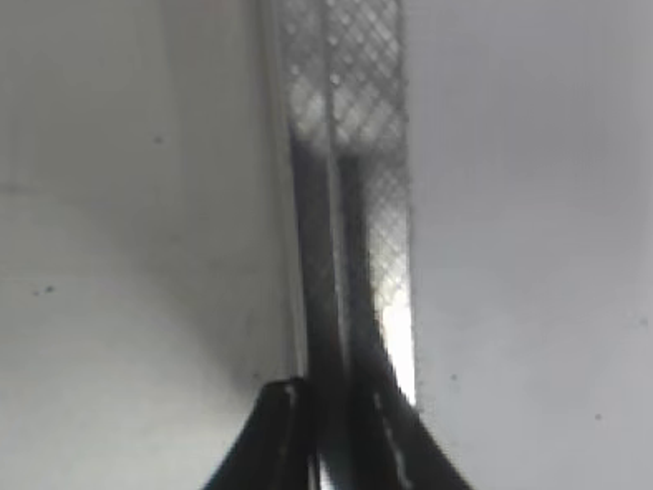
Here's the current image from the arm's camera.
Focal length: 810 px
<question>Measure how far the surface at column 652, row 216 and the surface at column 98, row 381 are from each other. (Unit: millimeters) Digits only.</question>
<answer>81</answer>
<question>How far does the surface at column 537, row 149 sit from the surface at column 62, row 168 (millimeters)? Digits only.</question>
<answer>62</answer>
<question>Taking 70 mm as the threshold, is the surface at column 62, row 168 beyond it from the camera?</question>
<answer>Yes</answer>
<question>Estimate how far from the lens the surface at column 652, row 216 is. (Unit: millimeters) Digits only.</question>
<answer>116</answer>
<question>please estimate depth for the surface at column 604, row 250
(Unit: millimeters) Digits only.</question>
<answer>117</answer>
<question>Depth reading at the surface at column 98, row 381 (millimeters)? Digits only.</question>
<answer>114</answer>
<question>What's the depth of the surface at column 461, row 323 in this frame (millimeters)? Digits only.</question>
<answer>117</answer>
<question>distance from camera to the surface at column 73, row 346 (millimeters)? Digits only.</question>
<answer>112</answer>
